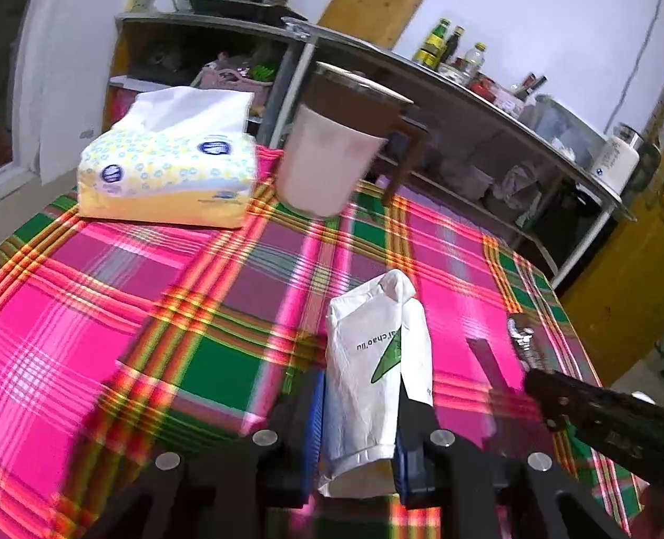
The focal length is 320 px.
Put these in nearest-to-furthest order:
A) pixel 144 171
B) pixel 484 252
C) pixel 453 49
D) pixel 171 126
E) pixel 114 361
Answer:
pixel 114 361, pixel 144 171, pixel 171 126, pixel 484 252, pixel 453 49

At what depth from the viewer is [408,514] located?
119 millimetres

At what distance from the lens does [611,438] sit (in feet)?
0.258

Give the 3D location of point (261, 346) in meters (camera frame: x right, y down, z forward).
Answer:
(-0.039, 0.042, 0.171)

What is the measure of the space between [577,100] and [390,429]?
4.909 feet

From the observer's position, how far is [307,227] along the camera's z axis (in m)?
0.286

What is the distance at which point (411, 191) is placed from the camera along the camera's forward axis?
1.098 meters

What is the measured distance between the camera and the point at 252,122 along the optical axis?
83.6 cm

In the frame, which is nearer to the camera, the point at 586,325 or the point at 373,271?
the point at 373,271

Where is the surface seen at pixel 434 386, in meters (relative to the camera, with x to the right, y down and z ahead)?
(0.066, 0.075, 0.192)

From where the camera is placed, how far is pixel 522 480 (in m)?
0.055

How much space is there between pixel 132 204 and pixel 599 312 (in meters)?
1.414

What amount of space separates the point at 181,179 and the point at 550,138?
3.747ft

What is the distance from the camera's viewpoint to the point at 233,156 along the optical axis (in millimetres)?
214

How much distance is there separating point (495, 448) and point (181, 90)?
1.124 ft

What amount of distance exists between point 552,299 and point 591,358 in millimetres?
1161

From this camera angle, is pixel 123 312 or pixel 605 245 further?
pixel 605 245

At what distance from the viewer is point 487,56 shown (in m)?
0.929

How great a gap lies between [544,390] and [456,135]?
1177 mm

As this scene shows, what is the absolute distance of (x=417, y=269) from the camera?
0.981ft

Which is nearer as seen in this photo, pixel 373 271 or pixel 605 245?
pixel 373 271

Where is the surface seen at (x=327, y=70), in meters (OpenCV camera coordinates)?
(-0.007, -0.161, 0.227)

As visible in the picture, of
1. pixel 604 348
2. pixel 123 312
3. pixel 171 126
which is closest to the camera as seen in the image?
pixel 123 312
